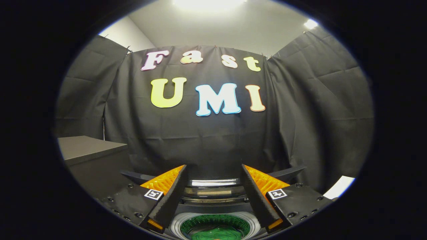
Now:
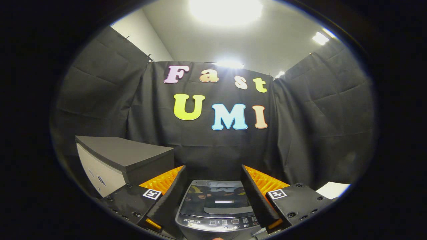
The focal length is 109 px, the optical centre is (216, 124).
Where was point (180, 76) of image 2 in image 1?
[158, 61]
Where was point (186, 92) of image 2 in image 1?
[165, 76]
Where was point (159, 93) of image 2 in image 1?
[136, 82]
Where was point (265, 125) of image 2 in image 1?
[262, 107]
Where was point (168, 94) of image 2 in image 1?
[145, 82]
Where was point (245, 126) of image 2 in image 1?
[238, 109]
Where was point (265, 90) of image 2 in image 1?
[259, 68]
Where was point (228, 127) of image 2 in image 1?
[216, 111]
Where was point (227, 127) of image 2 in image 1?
[215, 112]
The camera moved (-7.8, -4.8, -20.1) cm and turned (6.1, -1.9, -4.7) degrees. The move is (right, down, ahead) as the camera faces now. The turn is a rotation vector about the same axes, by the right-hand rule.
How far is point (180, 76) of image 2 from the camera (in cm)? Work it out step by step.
Match in image 1: (158, 61)
Lens distortion: too large to triangulate
Depth ~ 109.9 cm
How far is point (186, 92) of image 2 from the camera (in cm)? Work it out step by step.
Match in image 1: (165, 76)
Lens distortion: too large to triangulate
Depth ~ 109.0 cm
